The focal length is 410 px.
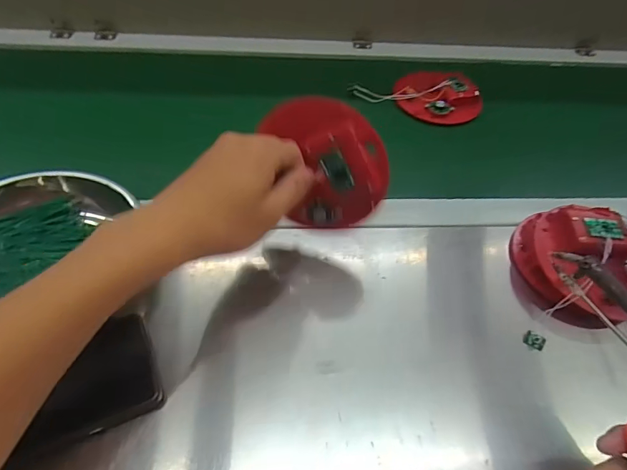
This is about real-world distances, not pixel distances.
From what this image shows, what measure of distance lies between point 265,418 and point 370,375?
0.418 feet

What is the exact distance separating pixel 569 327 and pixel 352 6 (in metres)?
1.231

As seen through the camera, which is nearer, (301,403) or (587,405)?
(587,405)

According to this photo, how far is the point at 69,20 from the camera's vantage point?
3.721 feet

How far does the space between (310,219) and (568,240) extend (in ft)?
0.812

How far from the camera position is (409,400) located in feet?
1.500

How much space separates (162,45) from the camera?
67.1cm

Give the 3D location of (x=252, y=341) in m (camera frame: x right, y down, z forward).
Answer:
(-0.070, 0.124, 0.476)

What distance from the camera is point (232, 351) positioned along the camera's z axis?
46.8cm

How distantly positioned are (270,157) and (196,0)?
126.2 cm

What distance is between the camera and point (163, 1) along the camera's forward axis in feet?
4.203

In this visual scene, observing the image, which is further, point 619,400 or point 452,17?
point 452,17

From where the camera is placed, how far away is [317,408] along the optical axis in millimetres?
461

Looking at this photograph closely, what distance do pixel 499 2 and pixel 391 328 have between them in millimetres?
1076

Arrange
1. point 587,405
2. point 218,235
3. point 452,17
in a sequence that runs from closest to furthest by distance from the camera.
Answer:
1. point 218,235
2. point 587,405
3. point 452,17

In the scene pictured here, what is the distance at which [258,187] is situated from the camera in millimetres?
282

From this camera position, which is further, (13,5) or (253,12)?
(253,12)

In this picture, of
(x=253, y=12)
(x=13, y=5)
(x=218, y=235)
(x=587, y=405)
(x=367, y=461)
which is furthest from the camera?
(x=253, y=12)

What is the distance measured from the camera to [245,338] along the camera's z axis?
18.67 inches

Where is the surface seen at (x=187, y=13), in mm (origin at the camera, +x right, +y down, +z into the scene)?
(-391, -688, 1321)

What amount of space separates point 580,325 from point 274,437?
13.24 inches

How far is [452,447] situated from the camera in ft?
1.424

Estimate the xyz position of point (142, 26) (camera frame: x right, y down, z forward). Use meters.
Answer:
(-0.505, -0.615, 1.263)
